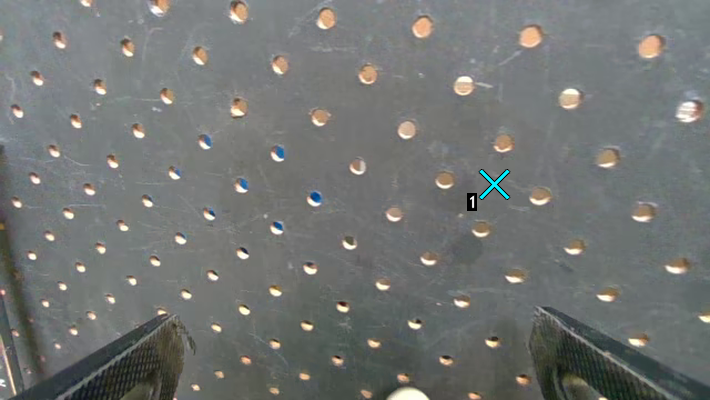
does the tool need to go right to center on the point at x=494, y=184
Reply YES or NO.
YES
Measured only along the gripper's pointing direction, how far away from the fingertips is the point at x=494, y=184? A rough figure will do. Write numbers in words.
thirty-five millimetres
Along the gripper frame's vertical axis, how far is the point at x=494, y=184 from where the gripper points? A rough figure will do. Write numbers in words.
up: thirty millimetres
